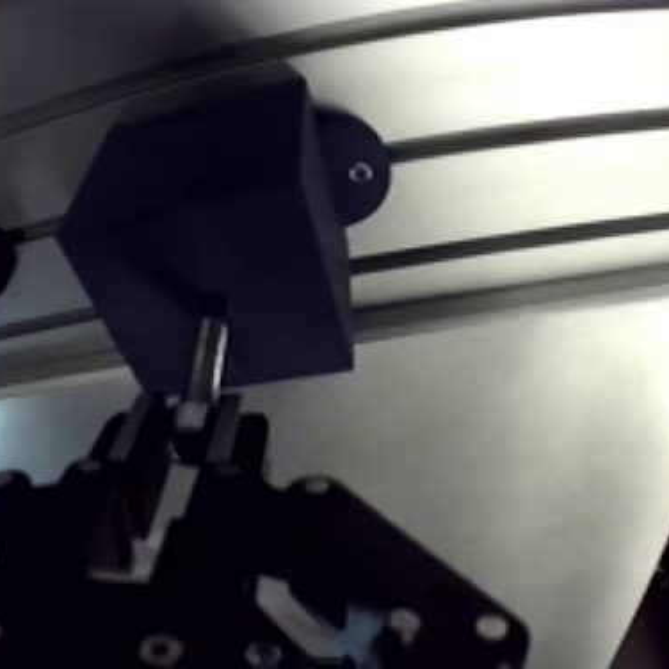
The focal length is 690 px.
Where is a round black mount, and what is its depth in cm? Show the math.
Position in the image: (349, 162)
Endpoints: (344, 110), (370, 214)
Apparent span = sqrt((370 - 344)^2 + (214 - 110)^2) = 107 px
Real span: about 3.9 cm
Distance = focal length * real span / apparent span = 690 * 3.9 / 107 = 25.1 cm
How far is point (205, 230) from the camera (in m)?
0.188
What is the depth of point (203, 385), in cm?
18.2
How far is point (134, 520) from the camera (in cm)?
14.0
